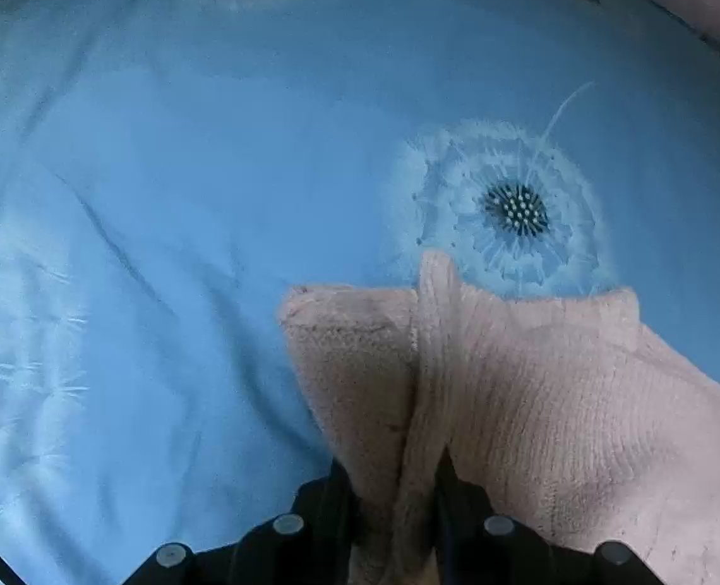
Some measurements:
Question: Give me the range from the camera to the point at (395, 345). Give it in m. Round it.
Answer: ~0.10m.

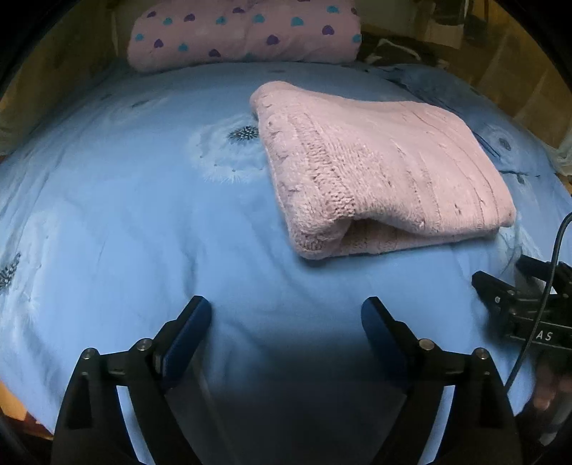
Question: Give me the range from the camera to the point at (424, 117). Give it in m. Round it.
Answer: ~0.18m.

